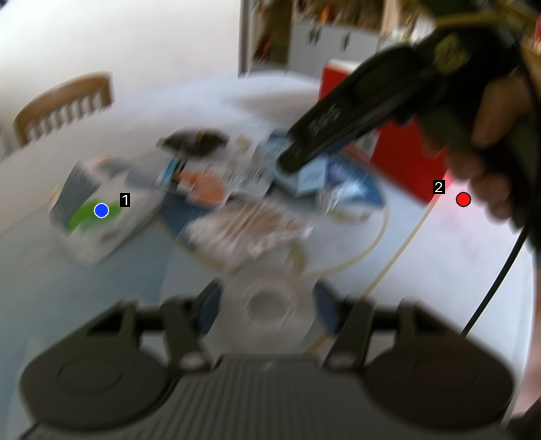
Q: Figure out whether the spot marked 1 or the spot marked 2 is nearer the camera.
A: The spot marked 1.
